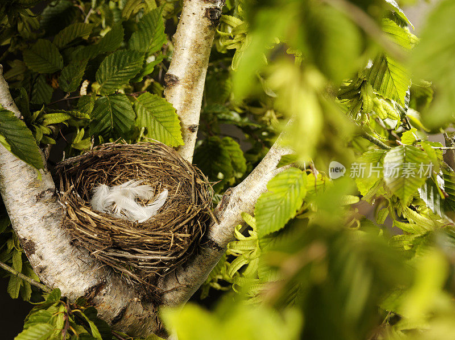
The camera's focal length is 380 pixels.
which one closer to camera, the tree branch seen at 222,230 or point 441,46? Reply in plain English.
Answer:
In this photo, of the tree branch seen at 222,230 and point 441,46, the one closer to the camera is point 441,46.
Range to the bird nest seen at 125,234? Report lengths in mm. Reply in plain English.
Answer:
From the look of it, the bird nest seen at 125,234 is 274 mm from the camera.
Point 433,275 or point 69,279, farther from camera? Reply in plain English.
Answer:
Of the two, point 433,275 and point 69,279, the farther is point 69,279.
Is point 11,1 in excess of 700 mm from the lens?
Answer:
no
